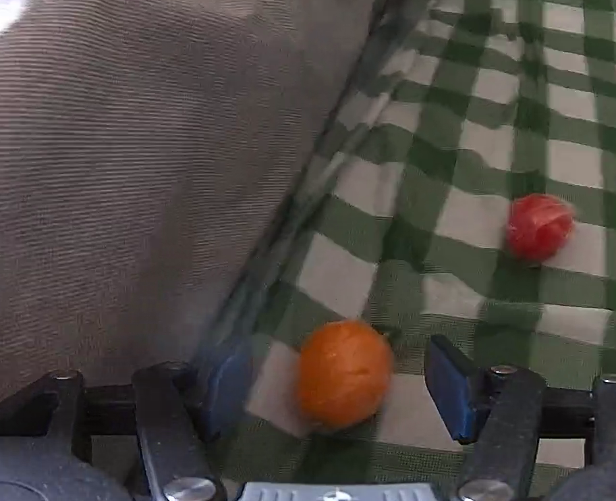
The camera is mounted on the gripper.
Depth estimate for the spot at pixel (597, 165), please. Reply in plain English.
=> Measured from the camera, the spot at pixel (597, 165) is 0.260 m away.
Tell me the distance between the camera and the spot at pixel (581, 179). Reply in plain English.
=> The estimated depth of the spot at pixel (581, 179) from the camera is 0.255 m.
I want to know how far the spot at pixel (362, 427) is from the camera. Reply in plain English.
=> From where the picture was taken, the spot at pixel (362, 427) is about 0.191 m away.
